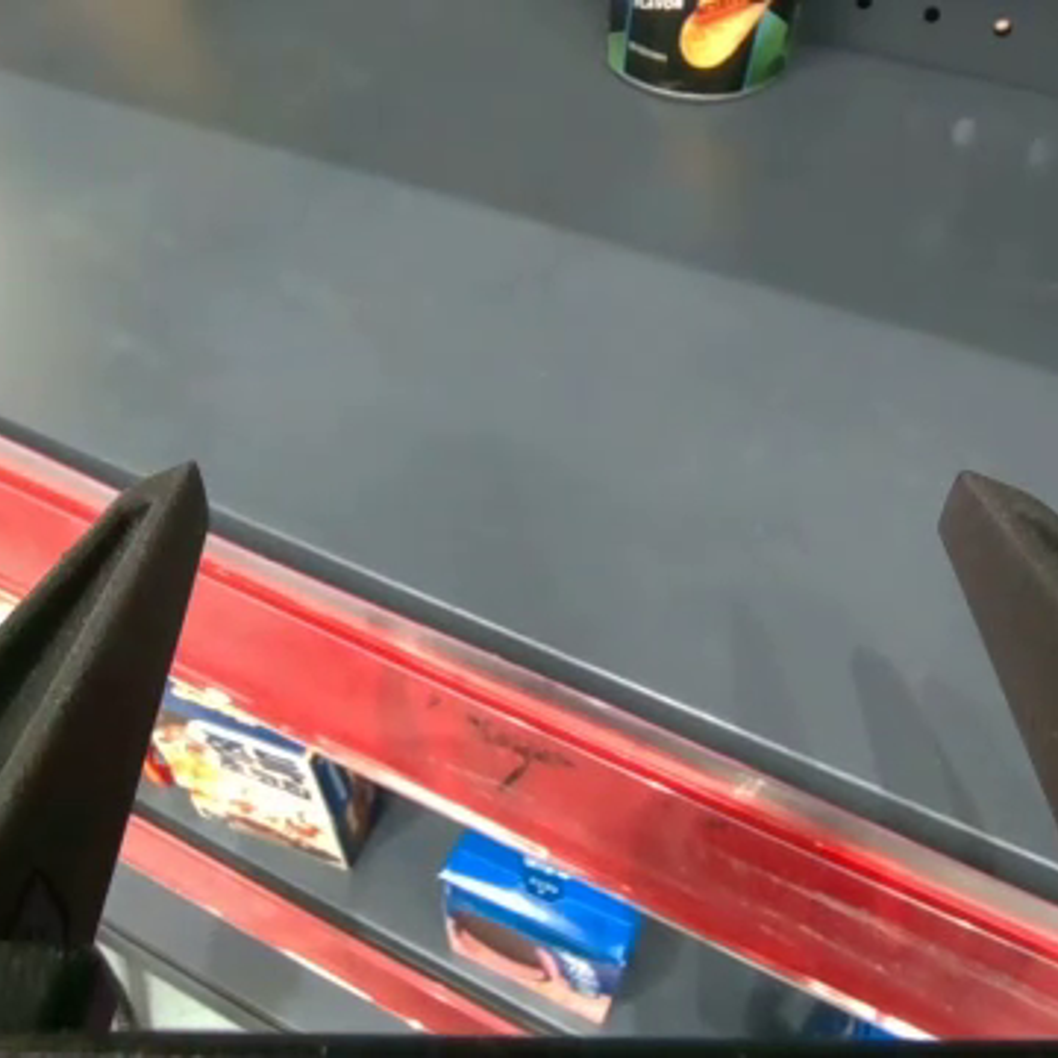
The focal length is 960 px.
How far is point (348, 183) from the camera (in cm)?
27.9
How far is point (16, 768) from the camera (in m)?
0.07
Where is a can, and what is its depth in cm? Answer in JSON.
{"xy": [697, 48], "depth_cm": 29.6}
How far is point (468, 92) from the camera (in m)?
0.31
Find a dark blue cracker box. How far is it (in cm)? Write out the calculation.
Position in the image: (539, 927)
Edges: (441, 878), (623, 969)
Size in the image = sqrt((623 - 441)**2 + (969 - 878)**2) = 203 px
Physical size ~ 8.1 cm
Depth = focal length * physical size / size in the image = 960 * 8.1 / 203 = 38.3 cm
